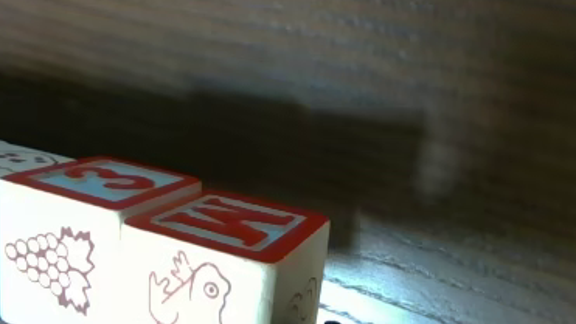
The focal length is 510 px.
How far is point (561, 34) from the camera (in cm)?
10.3
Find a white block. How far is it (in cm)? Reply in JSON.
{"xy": [222, 255], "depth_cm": 7.9}
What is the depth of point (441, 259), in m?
0.119
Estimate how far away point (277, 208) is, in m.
0.103
